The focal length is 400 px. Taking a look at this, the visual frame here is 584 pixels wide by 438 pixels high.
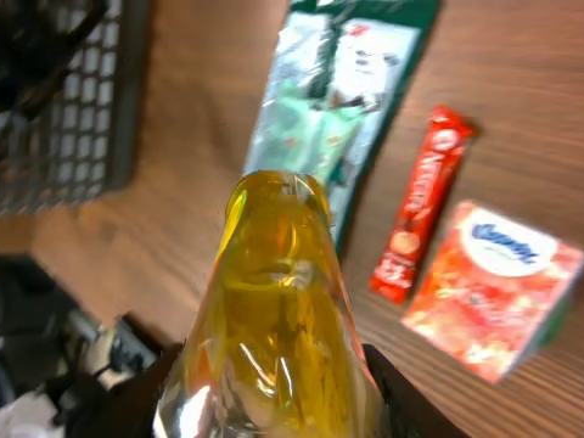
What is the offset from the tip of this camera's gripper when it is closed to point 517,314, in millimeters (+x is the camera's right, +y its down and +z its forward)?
(107, 9, 89)

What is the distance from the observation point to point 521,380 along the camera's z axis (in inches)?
11.07

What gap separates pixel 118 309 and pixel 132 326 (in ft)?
0.196

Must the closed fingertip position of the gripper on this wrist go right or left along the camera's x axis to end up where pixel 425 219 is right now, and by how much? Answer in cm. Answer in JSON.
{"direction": "right", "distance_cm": 10.6}

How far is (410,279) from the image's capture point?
1.041ft

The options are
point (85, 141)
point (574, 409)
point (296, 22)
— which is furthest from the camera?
point (85, 141)

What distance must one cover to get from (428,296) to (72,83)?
47.0 centimetres

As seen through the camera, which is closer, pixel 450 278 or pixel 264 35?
pixel 450 278

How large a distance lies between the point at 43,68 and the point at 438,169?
0.955 feet

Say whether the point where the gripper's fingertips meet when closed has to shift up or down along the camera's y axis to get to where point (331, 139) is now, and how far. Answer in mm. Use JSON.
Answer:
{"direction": "up", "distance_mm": 101}

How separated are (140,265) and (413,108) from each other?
1.427ft

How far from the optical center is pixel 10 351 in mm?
2134

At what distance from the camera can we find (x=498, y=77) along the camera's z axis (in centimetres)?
27.9

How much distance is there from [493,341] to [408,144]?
176 mm

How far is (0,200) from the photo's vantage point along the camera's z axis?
1.453 feet

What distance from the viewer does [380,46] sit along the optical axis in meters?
0.318

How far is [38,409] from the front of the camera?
1.239 ft

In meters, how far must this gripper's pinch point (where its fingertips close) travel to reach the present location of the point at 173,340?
0.478

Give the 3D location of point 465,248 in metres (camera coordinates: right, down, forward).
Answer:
(0.083, 0.014, 0.194)

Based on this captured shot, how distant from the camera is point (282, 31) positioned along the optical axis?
389 millimetres

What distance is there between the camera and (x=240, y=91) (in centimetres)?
42.8

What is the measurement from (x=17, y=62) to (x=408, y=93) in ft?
0.934

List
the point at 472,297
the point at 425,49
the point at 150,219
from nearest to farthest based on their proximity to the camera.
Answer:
the point at 472,297 → the point at 425,49 → the point at 150,219

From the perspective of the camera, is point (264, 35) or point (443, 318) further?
point (264, 35)

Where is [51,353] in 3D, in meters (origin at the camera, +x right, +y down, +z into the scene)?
(-1.493, 0.836, 2.364)

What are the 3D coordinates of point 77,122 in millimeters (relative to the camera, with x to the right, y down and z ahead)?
(-271, -122, 483)

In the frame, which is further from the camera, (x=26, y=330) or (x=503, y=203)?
(x=26, y=330)
